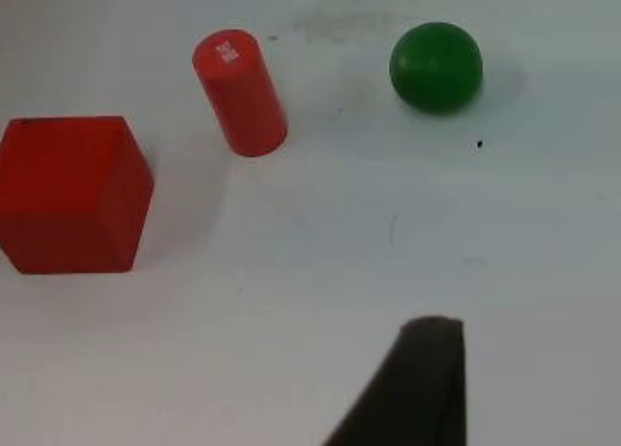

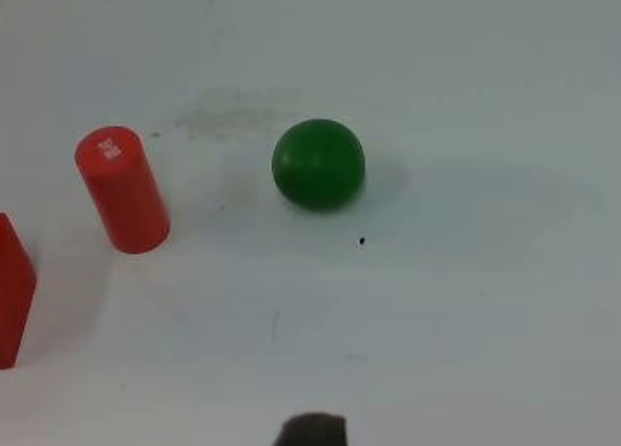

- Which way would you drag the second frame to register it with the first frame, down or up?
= up
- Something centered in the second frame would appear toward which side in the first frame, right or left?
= right
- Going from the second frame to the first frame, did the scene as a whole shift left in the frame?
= no
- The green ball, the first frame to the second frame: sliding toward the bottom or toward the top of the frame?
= toward the bottom
